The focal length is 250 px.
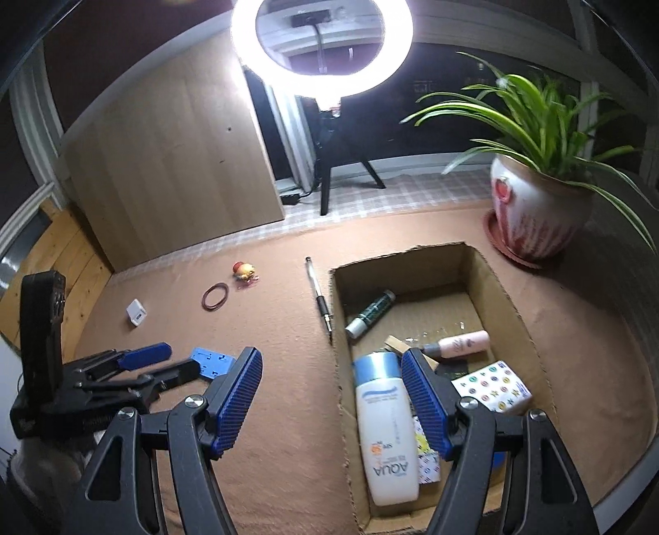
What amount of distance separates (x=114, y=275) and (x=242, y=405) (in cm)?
74.9

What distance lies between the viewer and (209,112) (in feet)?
1.155

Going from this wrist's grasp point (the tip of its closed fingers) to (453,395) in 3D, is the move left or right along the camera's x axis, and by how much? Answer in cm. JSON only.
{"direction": "right", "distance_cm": 4.2}

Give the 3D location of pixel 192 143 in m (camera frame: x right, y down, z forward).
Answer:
(-0.268, -0.269, 0.385)

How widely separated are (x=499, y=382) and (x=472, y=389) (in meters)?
0.029

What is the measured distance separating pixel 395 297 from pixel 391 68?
1.076 feet

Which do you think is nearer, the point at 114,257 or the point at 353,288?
the point at 353,288

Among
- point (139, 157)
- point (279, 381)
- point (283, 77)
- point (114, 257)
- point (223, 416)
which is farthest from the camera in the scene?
point (114, 257)

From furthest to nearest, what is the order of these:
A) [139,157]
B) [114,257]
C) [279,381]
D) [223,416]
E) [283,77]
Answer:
[114,257] > [139,157] > [283,77] > [279,381] > [223,416]

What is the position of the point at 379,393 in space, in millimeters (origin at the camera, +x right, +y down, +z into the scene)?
(42, 97, 205)

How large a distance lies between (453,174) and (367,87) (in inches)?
11.68

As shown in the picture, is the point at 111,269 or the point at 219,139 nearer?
the point at 219,139

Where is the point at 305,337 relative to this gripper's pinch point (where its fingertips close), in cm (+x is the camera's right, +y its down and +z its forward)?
(-3.2, 3.0, 17.3)

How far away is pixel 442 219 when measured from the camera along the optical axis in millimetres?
393

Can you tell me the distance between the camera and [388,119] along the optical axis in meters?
0.484

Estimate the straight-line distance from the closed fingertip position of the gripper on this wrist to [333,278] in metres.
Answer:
0.151

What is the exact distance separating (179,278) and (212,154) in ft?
0.826

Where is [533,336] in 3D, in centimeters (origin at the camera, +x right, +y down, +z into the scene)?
(23.9, 6.4, 22.4)

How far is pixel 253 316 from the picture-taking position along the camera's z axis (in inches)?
13.43

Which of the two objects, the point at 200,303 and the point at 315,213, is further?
the point at 315,213

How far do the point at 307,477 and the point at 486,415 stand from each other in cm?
20.6

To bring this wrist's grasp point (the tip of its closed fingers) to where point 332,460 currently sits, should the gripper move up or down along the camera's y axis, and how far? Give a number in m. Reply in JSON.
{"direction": "down", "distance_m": 0.133}

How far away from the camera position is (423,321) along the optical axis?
0.271 m

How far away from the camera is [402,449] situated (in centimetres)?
16.7

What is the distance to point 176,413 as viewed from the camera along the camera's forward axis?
6.3cm

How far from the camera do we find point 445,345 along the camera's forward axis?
232mm

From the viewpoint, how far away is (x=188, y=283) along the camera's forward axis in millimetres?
426
